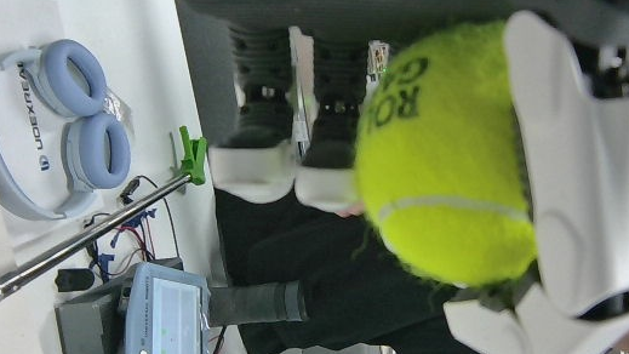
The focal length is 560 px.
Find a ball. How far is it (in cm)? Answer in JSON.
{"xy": [439, 164], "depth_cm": 10.6}
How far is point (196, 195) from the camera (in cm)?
115.2
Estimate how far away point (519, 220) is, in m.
0.105
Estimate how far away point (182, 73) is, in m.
1.139
